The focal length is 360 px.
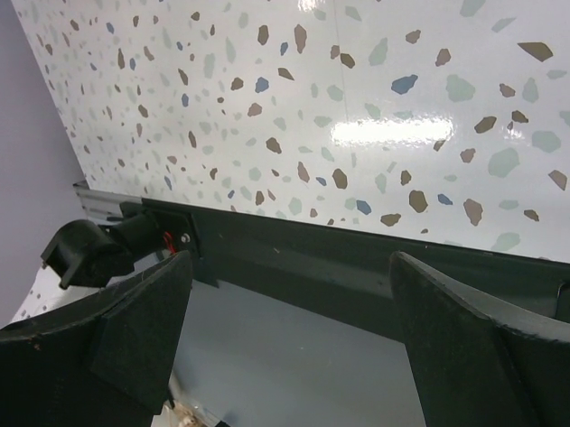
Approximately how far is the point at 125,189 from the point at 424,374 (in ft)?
1.934

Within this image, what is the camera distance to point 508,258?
0.248 metres

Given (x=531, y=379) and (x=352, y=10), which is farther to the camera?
(x=352, y=10)

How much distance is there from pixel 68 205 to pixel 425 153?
717 millimetres

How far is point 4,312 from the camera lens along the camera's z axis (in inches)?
26.13

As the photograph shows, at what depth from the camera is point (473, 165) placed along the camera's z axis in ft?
0.785

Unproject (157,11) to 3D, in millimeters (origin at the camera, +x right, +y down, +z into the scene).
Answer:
(-134, -212, 375)

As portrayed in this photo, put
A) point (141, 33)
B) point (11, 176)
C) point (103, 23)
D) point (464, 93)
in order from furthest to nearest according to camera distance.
point (11, 176)
point (103, 23)
point (141, 33)
point (464, 93)

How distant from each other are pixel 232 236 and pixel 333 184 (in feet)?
0.579

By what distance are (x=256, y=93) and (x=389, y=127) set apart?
13.4 cm

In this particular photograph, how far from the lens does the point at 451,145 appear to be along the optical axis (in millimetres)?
243

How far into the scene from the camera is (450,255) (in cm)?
27.4

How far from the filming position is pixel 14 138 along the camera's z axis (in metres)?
0.639

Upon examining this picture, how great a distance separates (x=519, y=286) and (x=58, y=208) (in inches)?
30.55

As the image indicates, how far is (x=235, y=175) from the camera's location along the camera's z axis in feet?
1.323

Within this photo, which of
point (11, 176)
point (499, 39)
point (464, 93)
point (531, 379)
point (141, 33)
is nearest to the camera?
point (531, 379)

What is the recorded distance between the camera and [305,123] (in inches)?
12.34

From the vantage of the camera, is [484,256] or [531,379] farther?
[484,256]

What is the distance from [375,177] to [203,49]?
21.4cm

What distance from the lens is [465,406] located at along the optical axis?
0.084 m

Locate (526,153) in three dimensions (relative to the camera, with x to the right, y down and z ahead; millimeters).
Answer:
(151, -37, 217)

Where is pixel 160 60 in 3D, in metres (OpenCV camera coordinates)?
(-0.141, -0.173, 0.405)

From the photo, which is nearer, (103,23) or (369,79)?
(369,79)
